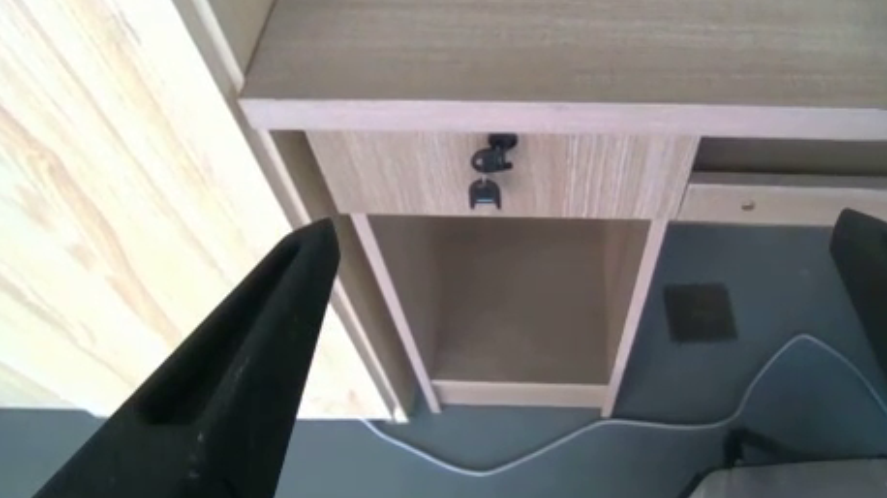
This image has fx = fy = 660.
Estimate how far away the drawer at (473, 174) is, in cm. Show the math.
Actual size ~ 29.7 cm
Edge pixels: (323, 173), (686, 177)
Size in pixels = sqrt((686 - 323)**2 + (177 - 173)**2) = 363 px
Distance = focal length * actual size / size in pixels = 660 * 29.7 / 363 = 54.0 cm
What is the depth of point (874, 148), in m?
0.541
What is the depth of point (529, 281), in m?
1.089
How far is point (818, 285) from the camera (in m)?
1.229
